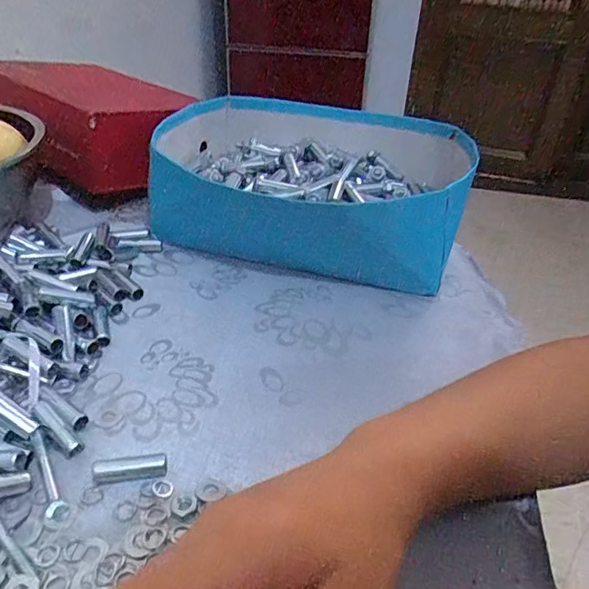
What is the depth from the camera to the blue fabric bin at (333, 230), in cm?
51.9
